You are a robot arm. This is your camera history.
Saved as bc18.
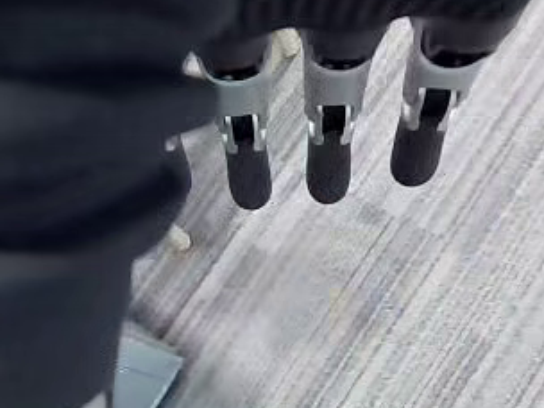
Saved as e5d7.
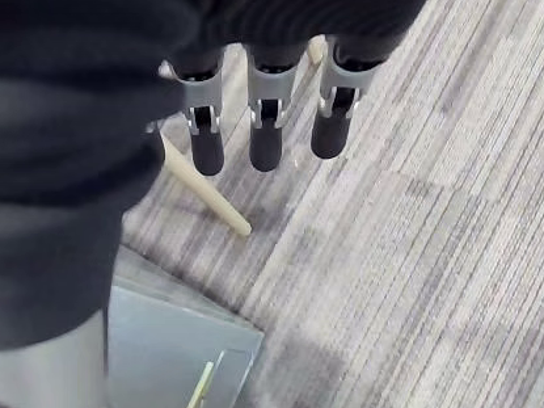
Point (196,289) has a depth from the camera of 63.8cm.
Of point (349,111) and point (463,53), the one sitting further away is point (463,53).
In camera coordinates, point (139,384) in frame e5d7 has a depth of 35.1cm.
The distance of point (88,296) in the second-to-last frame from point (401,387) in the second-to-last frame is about 57.2cm.
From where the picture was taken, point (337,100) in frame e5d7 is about 15.4cm away.
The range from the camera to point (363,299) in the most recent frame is 56.0cm.
